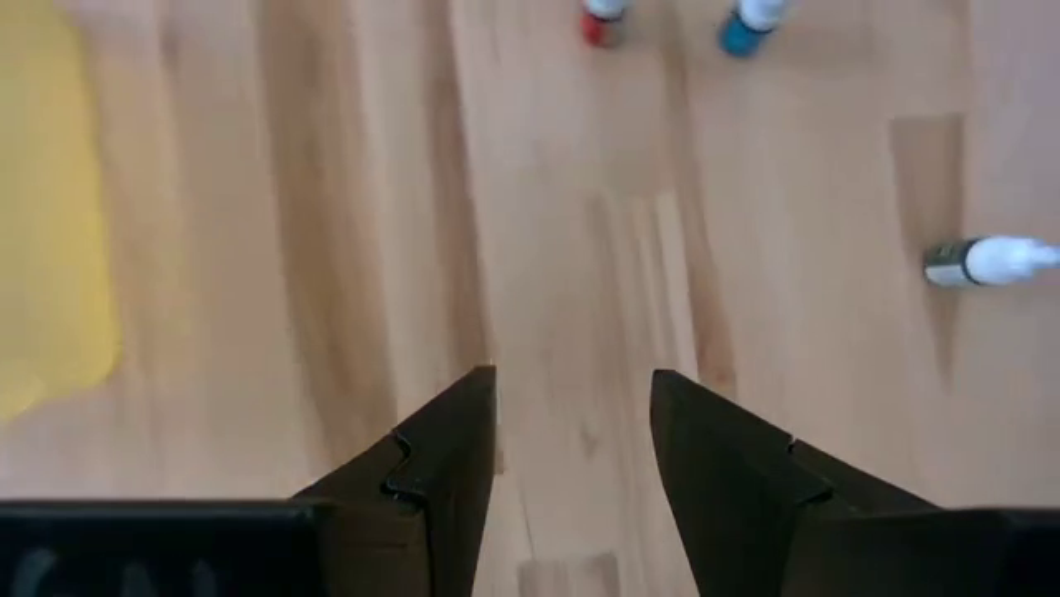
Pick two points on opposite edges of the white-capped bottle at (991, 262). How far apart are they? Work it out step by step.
Physical size ≈ 1.7 cm
Endpoints: (990, 238), (993, 284)
Apparent size = √((993 - 990)² + (284 - 238)²) = 46 px
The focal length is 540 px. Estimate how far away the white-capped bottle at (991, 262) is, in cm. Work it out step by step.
Depth = focal length × physical size / apparent size = 540 × 1.7 / 46 = 20.0 cm
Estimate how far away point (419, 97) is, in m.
0.23
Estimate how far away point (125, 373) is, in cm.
23.3
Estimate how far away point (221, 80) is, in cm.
23.3
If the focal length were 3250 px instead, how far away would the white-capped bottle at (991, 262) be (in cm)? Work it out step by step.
Depth = focal length × physical size / apparent size = 3250 × 1.7 / 46 = 120.1 cm
